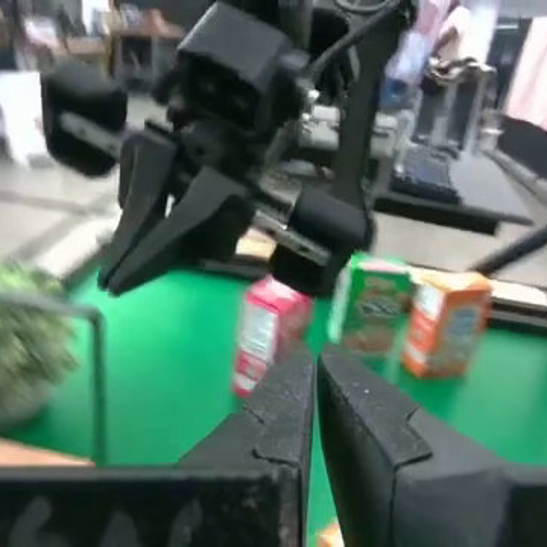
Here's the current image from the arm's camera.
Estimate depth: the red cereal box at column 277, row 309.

~45.8 cm

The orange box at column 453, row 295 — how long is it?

~12.5 cm

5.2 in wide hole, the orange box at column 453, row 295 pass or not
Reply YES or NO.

YES

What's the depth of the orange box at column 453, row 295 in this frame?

~53.8 cm

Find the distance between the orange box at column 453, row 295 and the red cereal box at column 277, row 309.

~21.0 cm

